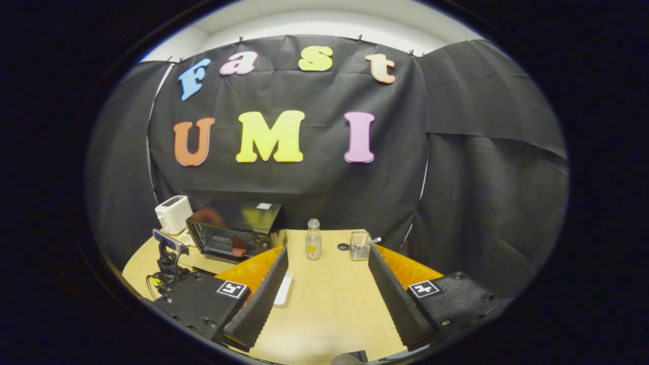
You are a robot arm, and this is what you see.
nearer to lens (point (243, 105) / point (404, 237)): point (243, 105)
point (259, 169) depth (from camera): 31 inches
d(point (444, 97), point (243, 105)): 44 inches
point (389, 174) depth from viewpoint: 34 inches
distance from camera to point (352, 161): 32 inches
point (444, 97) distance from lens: 24 inches
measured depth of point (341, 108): 30 inches
